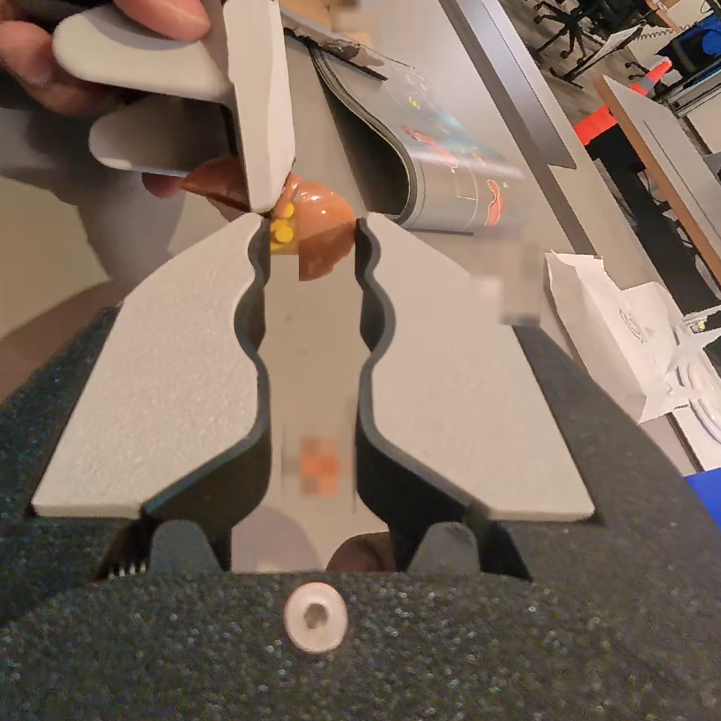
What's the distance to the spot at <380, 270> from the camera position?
Close to 4.1 inches.
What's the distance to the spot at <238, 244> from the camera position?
Close to 4.2 inches.
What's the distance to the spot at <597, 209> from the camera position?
Close to 22.1 inches.
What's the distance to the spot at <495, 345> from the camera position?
Close to 3.6 inches.
